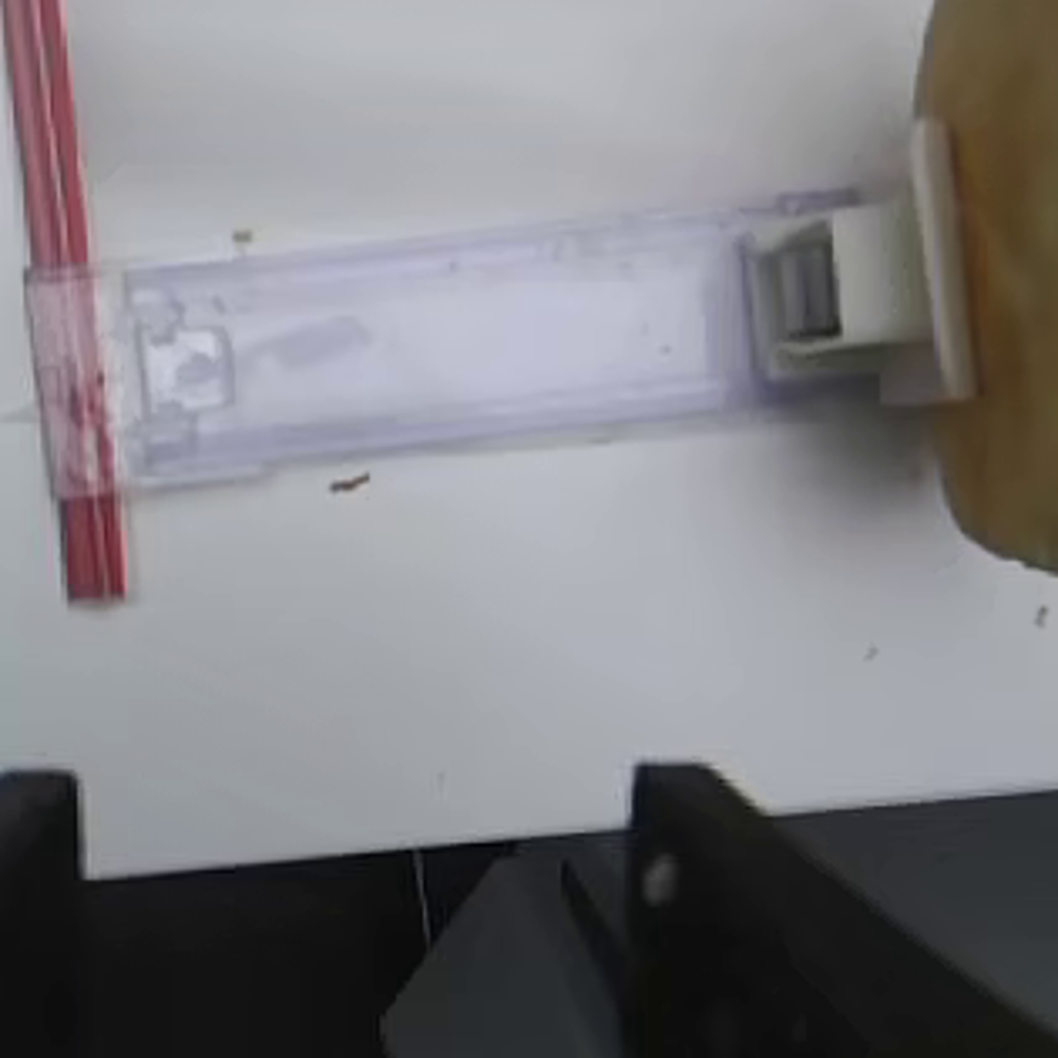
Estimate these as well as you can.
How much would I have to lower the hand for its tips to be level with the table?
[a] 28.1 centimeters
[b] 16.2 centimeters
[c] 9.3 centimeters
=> b
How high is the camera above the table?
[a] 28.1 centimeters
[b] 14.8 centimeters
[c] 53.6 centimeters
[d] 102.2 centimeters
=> a
